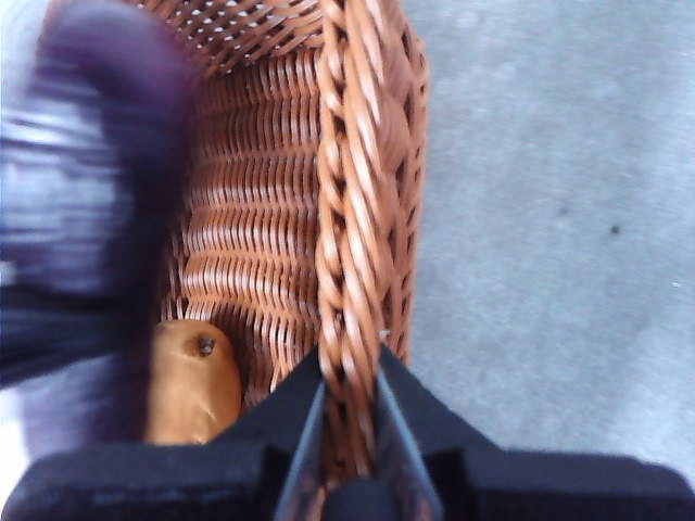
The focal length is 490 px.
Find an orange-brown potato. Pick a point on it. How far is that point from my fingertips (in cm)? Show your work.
Where the fingertips would meet: pixel (355, 353), depth ≈ 13.4 cm
Orange-brown potato: pixel (194, 379), depth ≈ 19.5 cm
Ahead = object depth - fingertip depth = 19.5 - 13.4 = 6.1 cm
Right of the fingertips ≈ -6.4 cm
Down from the fingertips ≈ 2.2 cm
Total distance = sqrt(ahead^2 + right^2 + down^2) = sqrt(6.1^2 + (-6.4)^2 + 2.2^2) = 9.1 cm
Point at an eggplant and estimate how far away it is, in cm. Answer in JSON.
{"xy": [99, 163], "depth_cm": 19.6}
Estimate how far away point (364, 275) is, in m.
0.11
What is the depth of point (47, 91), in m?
0.18
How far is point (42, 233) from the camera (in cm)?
18.6
